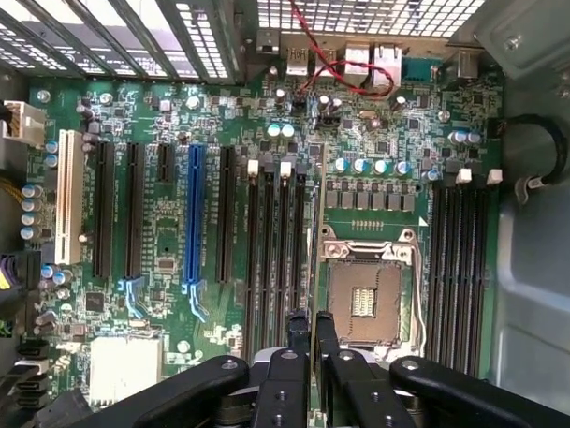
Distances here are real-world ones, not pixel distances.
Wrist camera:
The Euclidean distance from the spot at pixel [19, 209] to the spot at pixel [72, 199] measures 4 centimeters.
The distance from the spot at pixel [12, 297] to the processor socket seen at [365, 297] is 20 centimeters.
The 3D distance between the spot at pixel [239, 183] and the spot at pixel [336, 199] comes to 7 centimeters.
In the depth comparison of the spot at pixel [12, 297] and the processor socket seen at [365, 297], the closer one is the spot at pixel [12, 297].
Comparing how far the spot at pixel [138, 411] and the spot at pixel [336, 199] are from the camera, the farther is the spot at pixel [336, 199].
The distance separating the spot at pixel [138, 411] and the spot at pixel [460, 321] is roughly 23 centimeters.
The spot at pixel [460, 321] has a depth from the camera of 25 centimeters.
